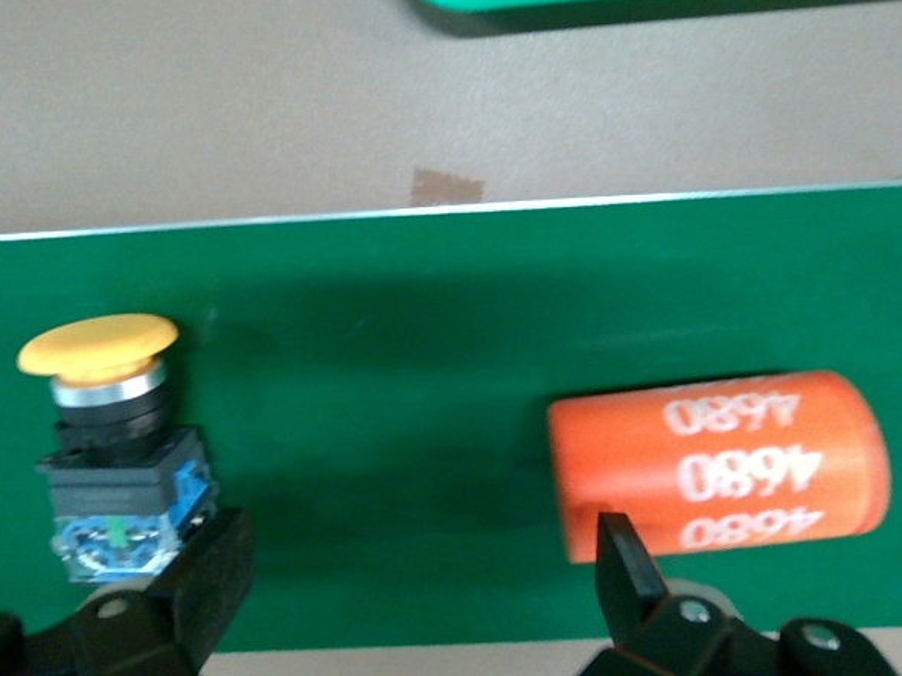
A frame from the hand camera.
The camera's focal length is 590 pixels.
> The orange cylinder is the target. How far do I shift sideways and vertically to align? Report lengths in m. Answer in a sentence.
The move is 0.077 metres right and 0.021 metres up.
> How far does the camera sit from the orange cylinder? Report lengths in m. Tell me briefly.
About 0.156 metres.
